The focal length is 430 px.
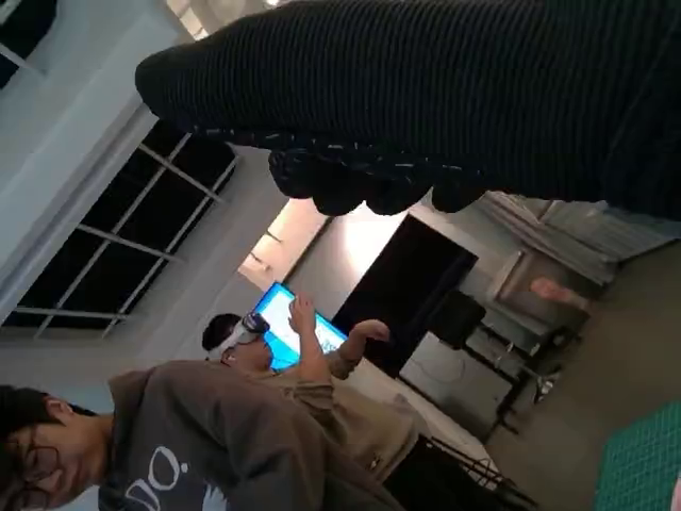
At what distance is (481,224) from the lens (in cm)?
449.4

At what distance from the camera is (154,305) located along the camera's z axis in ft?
12.121

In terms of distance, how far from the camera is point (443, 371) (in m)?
3.933

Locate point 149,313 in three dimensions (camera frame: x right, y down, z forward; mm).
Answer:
(-1642, 516, 3690)

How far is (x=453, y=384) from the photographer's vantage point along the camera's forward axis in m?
3.894

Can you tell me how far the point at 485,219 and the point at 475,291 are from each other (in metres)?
0.780

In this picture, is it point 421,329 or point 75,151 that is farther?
point 421,329

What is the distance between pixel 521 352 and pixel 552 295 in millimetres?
595

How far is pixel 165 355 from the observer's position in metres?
3.652

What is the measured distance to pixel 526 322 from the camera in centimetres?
389.9

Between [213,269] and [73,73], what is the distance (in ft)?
6.448

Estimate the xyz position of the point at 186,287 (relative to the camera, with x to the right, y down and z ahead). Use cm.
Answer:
(-131.5, 29.4, 368.3)

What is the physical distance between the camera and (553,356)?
3675mm

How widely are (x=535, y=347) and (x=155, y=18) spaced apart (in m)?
3.729

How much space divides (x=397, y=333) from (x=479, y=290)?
977 millimetres

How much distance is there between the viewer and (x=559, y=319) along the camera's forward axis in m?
3.812

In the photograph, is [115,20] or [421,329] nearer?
[115,20]

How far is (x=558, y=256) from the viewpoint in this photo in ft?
13.084

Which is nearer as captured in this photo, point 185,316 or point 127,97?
point 127,97

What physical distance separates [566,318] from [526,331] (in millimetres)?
363

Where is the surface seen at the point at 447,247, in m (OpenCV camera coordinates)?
(1.062, -0.062, 4.211)
